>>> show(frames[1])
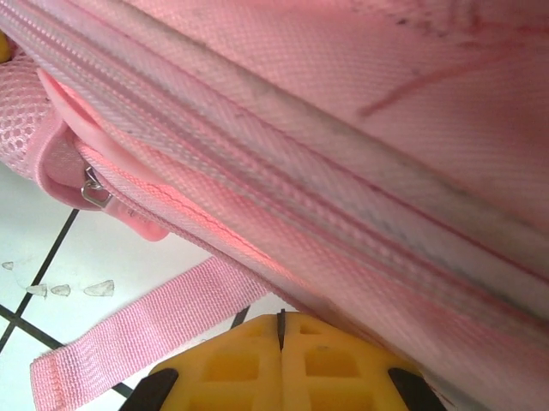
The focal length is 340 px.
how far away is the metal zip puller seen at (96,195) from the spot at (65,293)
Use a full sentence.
The spot at (65,293) and the metal zip puller seen at (96,195) are 7.1 cm apart.

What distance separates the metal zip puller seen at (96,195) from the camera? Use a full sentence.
The range from the camera to the metal zip puller seen at (96,195) is 11.2 cm.

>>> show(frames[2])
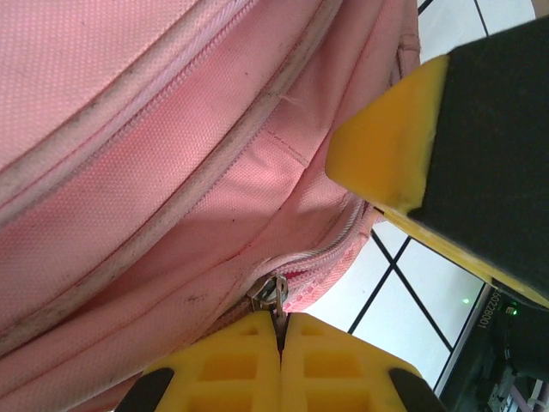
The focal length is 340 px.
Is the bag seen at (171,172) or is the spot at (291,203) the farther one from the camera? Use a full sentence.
Ranking the bag seen at (171,172) and the spot at (291,203) by depth, the farther comes out as the spot at (291,203).

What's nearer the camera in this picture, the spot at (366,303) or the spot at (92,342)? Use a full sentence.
Between the spot at (92,342) and the spot at (366,303), the nearer to the camera turns out to be the spot at (92,342).

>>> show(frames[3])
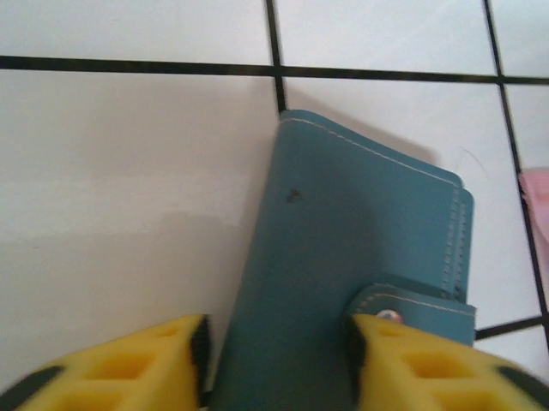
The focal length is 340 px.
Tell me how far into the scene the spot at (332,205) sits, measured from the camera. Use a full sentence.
The spot at (332,205) has a depth from the camera of 9.3 cm.

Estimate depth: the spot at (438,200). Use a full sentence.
The camera sees the spot at (438,200) at a depth of 10.6 cm.

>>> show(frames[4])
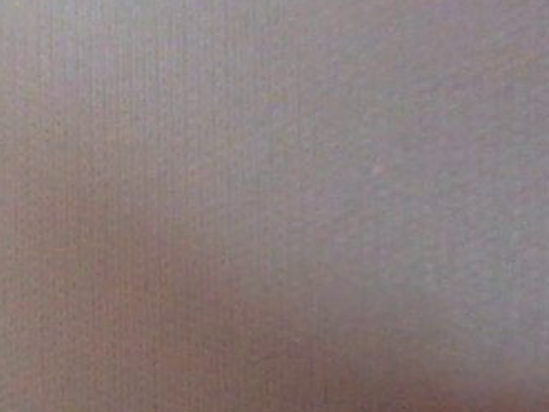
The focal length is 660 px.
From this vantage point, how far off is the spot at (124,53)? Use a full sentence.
The distance between the lens and the spot at (124,53) is 4.8 cm.

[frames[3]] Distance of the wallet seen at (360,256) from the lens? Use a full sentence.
The camera is separated from the wallet seen at (360,256) by 9.4 cm.

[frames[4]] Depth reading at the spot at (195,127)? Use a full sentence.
Along the camera's viewing axis, the spot at (195,127) is 4.8 cm out.

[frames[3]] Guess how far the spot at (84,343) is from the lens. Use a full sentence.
The spot at (84,343) appears at a camera distance of 8.9 cm.

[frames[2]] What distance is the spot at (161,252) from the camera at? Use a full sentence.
Looking through the camera, the spot at (161,252) is about 10.0 cm away.

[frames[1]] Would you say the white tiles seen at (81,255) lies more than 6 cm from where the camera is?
Yes

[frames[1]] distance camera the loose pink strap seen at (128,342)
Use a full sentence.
The distance from the camera to the loose pink strap seen at (128,342) is 14.0 cm.

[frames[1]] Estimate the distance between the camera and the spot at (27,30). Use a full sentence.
Measured from the camera, the spot at (27,30) is 6.4 cm away.

